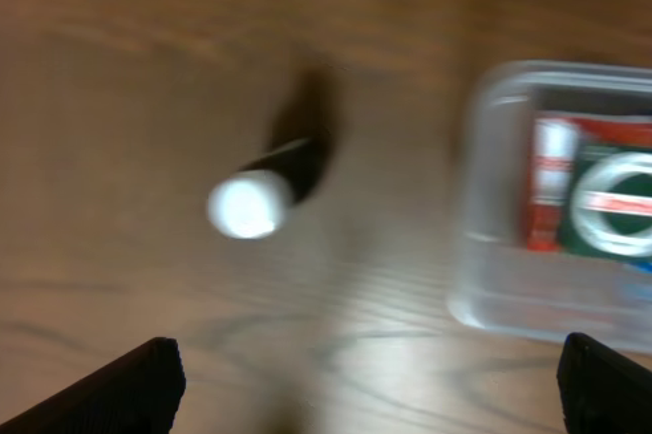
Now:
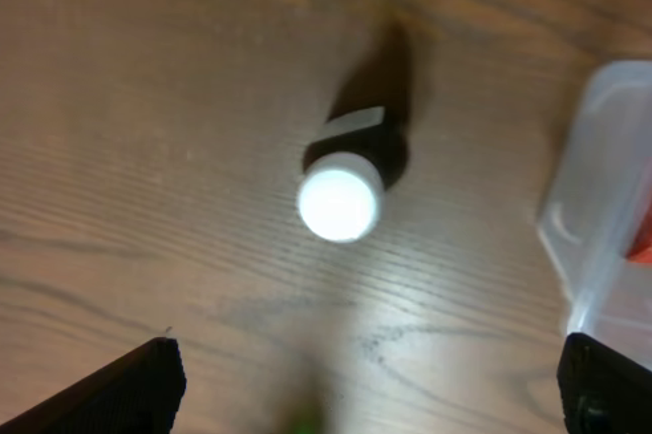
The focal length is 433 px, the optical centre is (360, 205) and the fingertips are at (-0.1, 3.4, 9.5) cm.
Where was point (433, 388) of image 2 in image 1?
[385, 392]
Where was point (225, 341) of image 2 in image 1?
[194, 364]
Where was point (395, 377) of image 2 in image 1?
[349, 385]
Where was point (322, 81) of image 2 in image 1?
[255, 123]
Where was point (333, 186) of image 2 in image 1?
[239, 194]
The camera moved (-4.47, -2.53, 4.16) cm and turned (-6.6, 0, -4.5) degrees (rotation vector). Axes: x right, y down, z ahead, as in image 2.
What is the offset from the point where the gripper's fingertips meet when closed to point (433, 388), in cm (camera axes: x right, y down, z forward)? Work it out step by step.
In image 1: (385, 392)
Lens distortion: small
Without the rotation = (385, 392) rotated by (6.6, 0, 4.5) degrees = (372, 337)
Disparity in x = 372 - 433 = -61 px
Pixels from centre = 372 - 360 = 12 px
Depth = (focal length × move right - pixels from centre × move ahead) / disparity = (433 × (-4.47) - 12 × 4.16) / (-61) = (-1935.51 - 49.92) / (-61) = -1985.43 / (-61) = 32.5 cm
Right of the camera = (x - centre x) × depth / focal length = (433 - 360) × 32.5 / 433 = 5.5 cm
Down from the camera = (y - centre y) × depth / focal length = (388 - 205) × 32.5 / 433 = 13.7 cm
From the fingertips = (right, down, depth) - fingertips = (5.5, 13.7, 32.5) - (-0.1, 3.4, 9.5) = (5.6, 10.3, 23.0) cm
Between the fingers? no
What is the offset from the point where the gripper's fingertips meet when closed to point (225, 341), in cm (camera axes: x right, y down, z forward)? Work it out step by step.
In image 1: (194, 364)
Lens distortion: small
Without the rotation = (194, 364) rotated by (6.6, 0, 4.5) degrees = (190, 297)
Disparity in y = 297 - 341 = -44 px
Pixels from centre = 297 - 205 = 92 px
Depth = (focal length × move down - pixels from centre × move ahead) / disparity = (433 × (-2.53) - 92 × 4.16) / (-44) = (-1095.49 - 382.72) / (-44) = -1478.21 / (-44) = 33.6 cm
Right of the camera = (x - centre x) × depth / focal length = (225 - 360) × 33.6 / 433 = -10.5 cm
Down from the camera = (y - centre y) × depth / focal length = (341 - 205) × 33.6 / 433 = 10.6 cm
From the fingertips = (right, down, depth) - fingertips = (-10.5, 10.6, 33.6) - (-0.1, 3.4, 9.5) = (-10.4, 7.2, 24.1) cm
Between the fingers? no
